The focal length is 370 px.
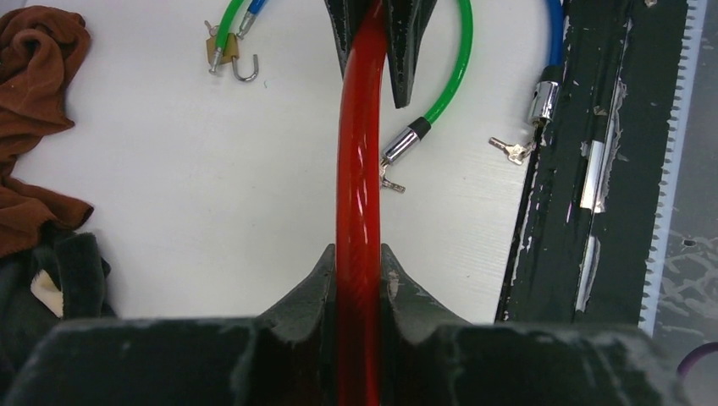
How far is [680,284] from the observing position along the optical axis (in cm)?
33.0

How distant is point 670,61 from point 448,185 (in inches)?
9.89

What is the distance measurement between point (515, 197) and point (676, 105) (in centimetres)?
17.9

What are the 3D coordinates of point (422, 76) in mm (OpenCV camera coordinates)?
(64, -142, 404)

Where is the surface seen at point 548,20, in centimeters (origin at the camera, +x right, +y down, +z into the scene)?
(19.8, -19.8, 39.1)

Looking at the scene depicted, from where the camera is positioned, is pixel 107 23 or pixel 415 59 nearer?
pixel 415 59

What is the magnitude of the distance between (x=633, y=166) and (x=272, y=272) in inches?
14.97

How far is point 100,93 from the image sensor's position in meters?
0.468

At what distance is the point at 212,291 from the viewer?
0.402 metres

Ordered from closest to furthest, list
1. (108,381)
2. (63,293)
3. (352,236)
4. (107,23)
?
1. (108,381)
2. (352,236)
3. (63,293)
4. (107,23)

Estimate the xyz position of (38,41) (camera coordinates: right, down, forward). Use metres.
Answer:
(-0.402, -0.202, 0.448)

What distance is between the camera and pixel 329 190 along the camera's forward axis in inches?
15.73

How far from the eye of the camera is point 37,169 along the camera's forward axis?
46.3 centimetres

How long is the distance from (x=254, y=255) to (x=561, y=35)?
15.79 inches

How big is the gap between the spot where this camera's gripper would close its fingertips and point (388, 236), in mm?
234

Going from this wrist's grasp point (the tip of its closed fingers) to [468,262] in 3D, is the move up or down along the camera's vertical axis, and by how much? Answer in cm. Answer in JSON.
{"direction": "down", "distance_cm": 4.0}

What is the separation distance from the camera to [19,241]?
406 millimetres

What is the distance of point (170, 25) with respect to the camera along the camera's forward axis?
0.469 metres

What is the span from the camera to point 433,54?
1.332 ft

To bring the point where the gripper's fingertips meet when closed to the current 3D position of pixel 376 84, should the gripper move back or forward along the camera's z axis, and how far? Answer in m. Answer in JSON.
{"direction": "back", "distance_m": 0.027}

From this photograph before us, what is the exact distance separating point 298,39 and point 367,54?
35.3cm

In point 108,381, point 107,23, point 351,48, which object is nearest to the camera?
point 108,381

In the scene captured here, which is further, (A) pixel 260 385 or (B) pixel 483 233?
(B) pixel 483 233

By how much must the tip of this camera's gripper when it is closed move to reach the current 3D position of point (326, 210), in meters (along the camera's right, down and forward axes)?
(-0.040, -0.012, 0.247)

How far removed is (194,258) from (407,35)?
1.220 feet

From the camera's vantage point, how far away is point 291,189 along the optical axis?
407 mm

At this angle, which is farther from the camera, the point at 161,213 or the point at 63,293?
the point at 161,213
